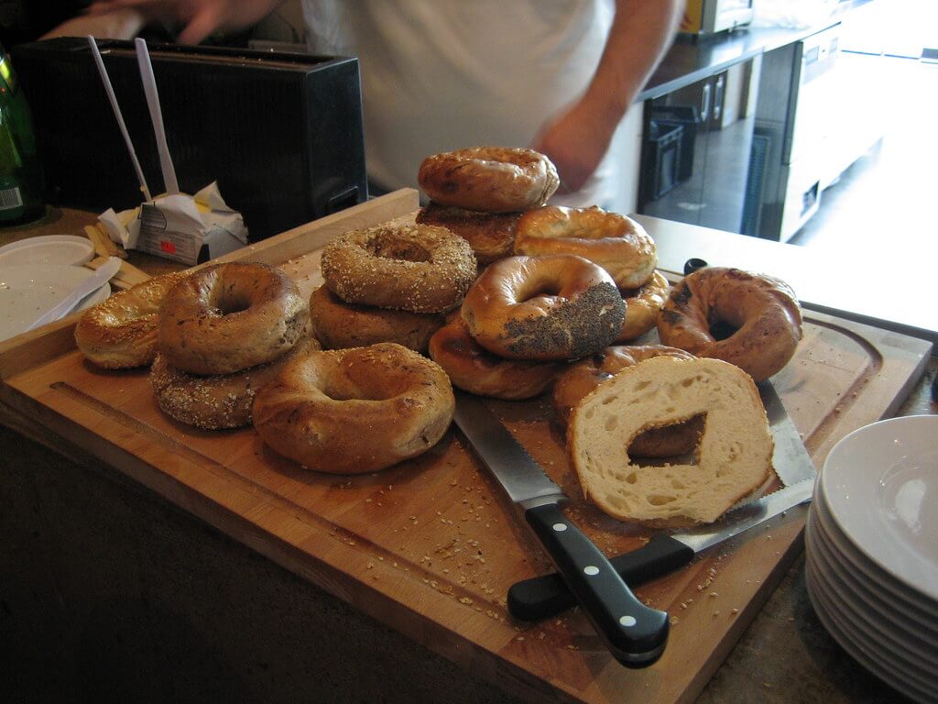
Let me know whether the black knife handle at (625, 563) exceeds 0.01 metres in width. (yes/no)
Yes.
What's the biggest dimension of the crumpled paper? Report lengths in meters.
0.115 metres.
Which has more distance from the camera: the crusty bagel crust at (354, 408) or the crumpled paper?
The crumpled paper.
